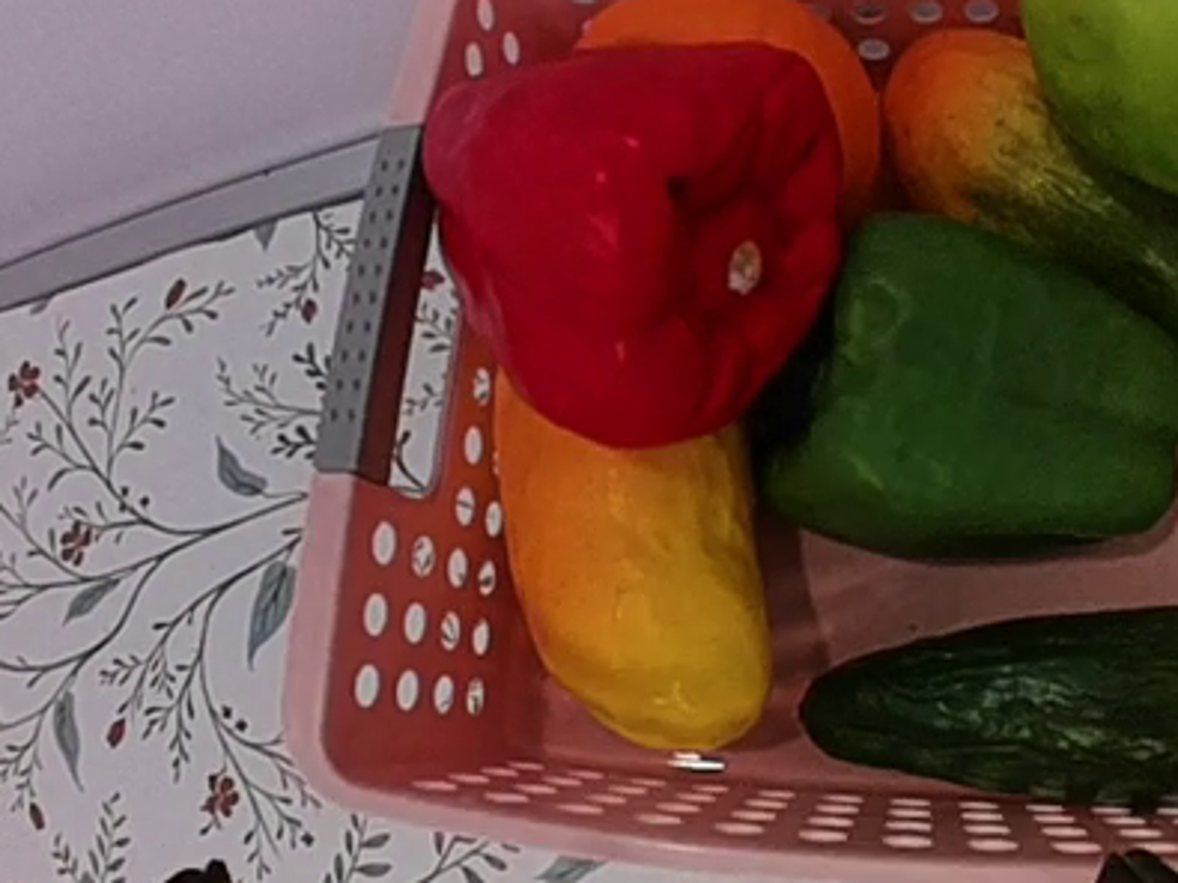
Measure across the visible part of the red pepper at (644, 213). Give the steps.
Actual span ≈ 6.8 cm
Edge pixels: (610, 52), (693, 437)
Apparent span = sqrt((693 - 610)^2 + (437 - 52)^2) = 394 px
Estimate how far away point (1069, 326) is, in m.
0.186
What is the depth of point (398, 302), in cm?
20.8
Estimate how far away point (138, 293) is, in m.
0.335
